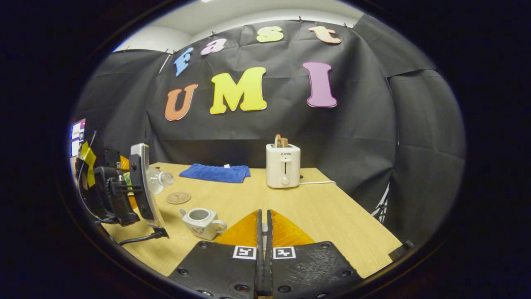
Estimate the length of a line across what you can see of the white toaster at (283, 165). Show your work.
Actual size ~ 12.3 cm
Edges: (266, 165), (299, 165)
Apparent size = 299 - 266 = 33 px
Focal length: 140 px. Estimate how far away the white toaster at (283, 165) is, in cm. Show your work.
Depth = focal length * actual size / apparent size = 140 * 12.3 / 33 = 52.2 cm
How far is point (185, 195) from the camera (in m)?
0.412
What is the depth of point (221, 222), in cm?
21.7
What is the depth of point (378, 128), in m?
0.523
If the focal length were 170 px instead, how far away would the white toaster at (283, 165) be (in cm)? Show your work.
Depth = focal length * actual size / apparent size = 170 * 12.3 / 33 = 63.4 cm
